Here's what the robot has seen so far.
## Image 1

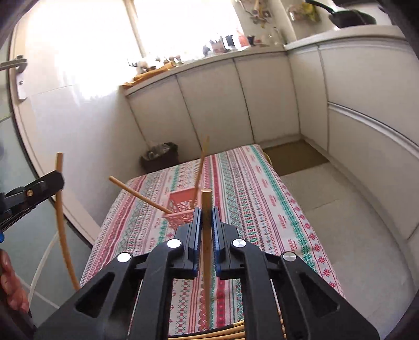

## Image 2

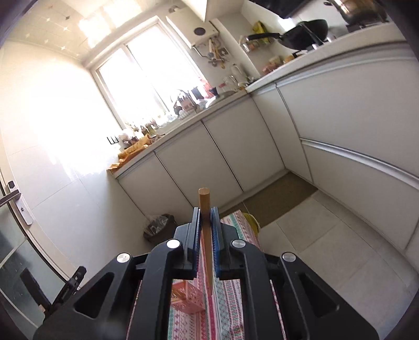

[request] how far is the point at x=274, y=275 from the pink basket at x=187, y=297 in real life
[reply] About 37.9 cm.
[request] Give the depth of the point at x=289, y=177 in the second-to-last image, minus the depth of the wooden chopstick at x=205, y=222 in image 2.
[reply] 73.8 cm.
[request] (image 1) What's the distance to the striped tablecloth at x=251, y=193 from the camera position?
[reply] About 40.9 cm.
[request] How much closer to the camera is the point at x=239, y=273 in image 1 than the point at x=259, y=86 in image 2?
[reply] 71.2 cm.
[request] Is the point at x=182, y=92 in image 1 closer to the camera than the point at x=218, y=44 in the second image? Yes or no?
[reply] Yes.
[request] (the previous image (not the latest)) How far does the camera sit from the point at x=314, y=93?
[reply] About 70.9 cm.
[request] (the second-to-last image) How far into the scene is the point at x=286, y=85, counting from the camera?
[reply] About 90.7 cm.
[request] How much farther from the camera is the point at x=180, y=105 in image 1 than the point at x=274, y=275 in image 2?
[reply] 95.8 cm.
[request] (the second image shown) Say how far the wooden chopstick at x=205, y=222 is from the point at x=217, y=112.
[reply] About 102.5 cm.
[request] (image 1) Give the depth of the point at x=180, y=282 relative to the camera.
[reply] About 25.4 cm.
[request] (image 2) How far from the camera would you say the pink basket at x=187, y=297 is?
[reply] About 32.1 cm.
